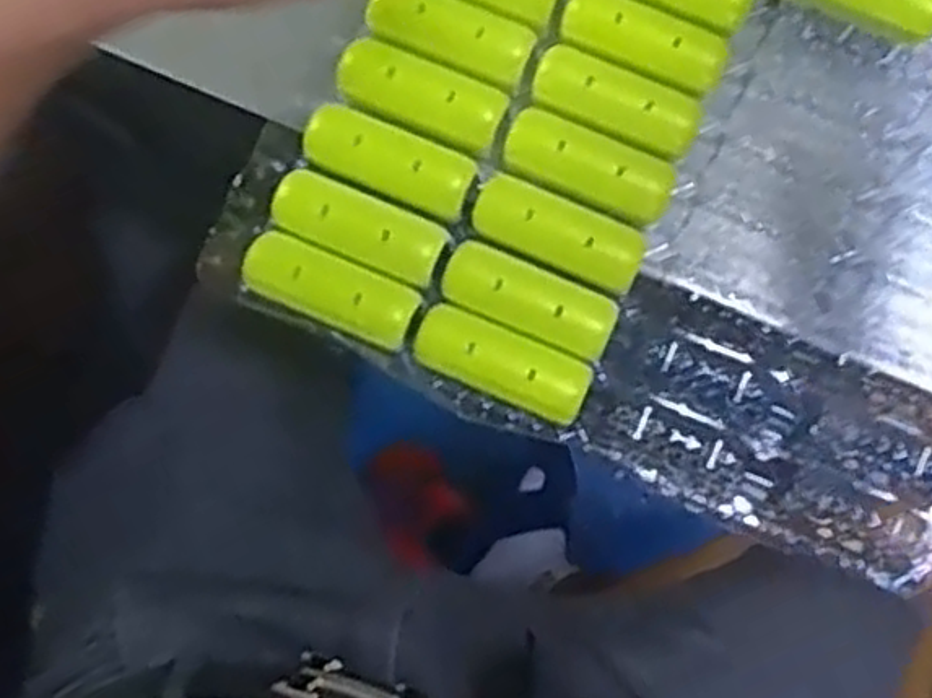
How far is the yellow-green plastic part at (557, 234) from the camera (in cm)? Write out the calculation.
Edges: (476, 199), (639, 270)
Actual span ~ 7.8 cm
Span in pixels = sqrt((639 - 476)**2 + (270 - 199)**2) = 178 px
Focal length ~ 1090 px
Distance = focal length * actual span / span in pixels = 1090 * 7.8 / 178 = 47.8 cm
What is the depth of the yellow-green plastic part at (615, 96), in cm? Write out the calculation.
Edges: (536, 68), (695, 136)
Actual span ~ 7.9 cm
Span in pixels = sqrt((695 - 536)**2 + (136 - 68)**2) = 173 px
Distance = focal length * actual span / span in pixels = 1090 * 7.9 / 173 = 49.8 cm
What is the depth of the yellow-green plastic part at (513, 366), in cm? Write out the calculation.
Edges: (417, 330), (584, 401)
Actual span ~ 7.8 cm
Span in pixels = sqrt((584 - 417)**2 + (401 - 330)**2) = 181 px
Distance = focal length * actual span / span in pixels = 1090 * 7.8 / 181 = 47.0 cm
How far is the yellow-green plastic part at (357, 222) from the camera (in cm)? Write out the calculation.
Edges: (274, 192), (438, 263)
Actual span ~ 7.9 cm
Span in pixels = sqrt((438 - 274)**2 + (263 - 192)**2) = 179 px
Distance = focal length * actual span / span in pixels = 1090 * 7.9 / 179 = 48.1 cm
